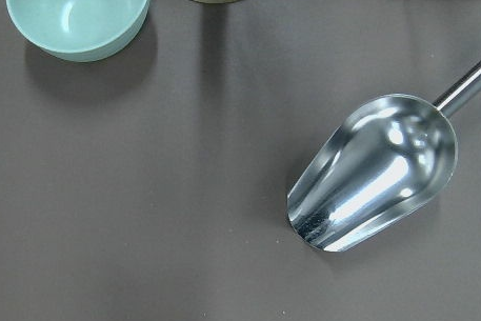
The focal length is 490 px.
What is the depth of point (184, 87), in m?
0.47
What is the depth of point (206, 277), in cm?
44.7
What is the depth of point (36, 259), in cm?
46.5
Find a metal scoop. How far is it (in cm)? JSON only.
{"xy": [386, 161], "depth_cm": 42.4}
